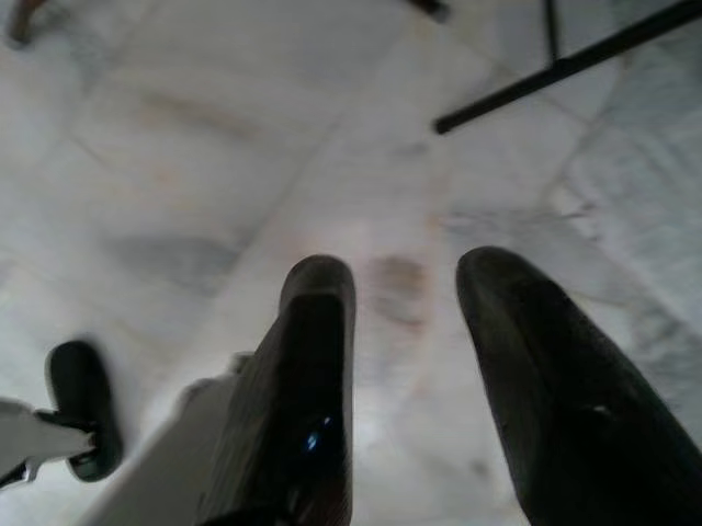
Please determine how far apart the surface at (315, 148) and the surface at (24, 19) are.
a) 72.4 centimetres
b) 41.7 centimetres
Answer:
b
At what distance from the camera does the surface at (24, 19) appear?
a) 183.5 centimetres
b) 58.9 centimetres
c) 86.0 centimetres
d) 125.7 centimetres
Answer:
b
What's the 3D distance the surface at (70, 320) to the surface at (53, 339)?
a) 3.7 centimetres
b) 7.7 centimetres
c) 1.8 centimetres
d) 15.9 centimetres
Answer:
a
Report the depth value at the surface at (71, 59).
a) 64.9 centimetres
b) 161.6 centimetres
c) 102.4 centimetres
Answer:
a
